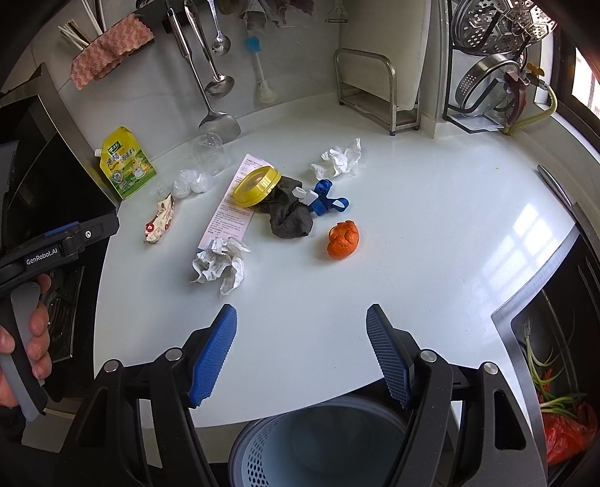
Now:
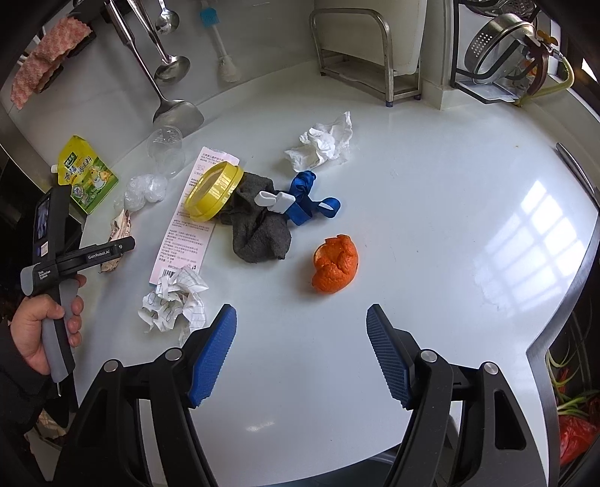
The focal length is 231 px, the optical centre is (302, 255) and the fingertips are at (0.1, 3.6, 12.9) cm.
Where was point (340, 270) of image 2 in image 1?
[347, 240]
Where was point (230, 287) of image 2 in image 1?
[264, 255]
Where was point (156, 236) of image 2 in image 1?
[203, 217]
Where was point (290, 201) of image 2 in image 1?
[315, 197]
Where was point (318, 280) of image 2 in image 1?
[332, 246]
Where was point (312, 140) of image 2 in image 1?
[331, 157]
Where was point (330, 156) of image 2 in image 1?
[343, 170]
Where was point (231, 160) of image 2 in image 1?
[268, 166]
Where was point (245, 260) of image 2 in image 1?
[278, 236]
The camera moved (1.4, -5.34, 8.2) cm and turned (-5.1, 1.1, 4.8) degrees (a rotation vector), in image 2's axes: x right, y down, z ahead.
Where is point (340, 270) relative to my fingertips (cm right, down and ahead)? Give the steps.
Same point in image 1: (347, 240)
Lens distortion: small
Corrected for the turn = (347, 240) rotated by (5.1, -1.1, -4.8) degrees = (341, 216)
Disparity in y = 216 - 270 = -54 px
Pixels from centre = 216 - 255 = -39 px
Depth = (focal length × move down - pixels from centre × move ahead) / disparity = (231 × (-5.34) - (-39) × 8.2) / (-54) = (-1233.54 - (-319.8)) / (-54) = -913.74 / (-54) = 16.9 cm
Right of the camera = (x - centre x) × depth / focal length = (340 - 302) × 16.9 / 231 = 2.8 cm
Down from the camera = (y - centre y) × depth / focal length = (270 - 255) × 16.9 / 231 = 1.1 cm
From the fingertips = (right, down, depth) - fingertips = (2.8, 1.1, 16.9) - (0.1, 3.6, 12.9) = (2.7, -2.5, 4.0) cm
Would closing now pinch that exact spot? no
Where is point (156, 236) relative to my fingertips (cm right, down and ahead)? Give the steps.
Same point in image 1: (203, 217)
Lens distortion: too large to triangulate
Estimated depth ≈ 26.9 cm
Right of the camera ≈ -19.8 cm
Down from the camera ≈ -2.5 cm
From the fingertips = (right, down, depth) - fingertips = (-19.8, -2.5, 26.9) - (0.1, 3.6, 12.9) = (-19.9, -6.1, 14.0) cm
Would closing now pinch that exact spot? no
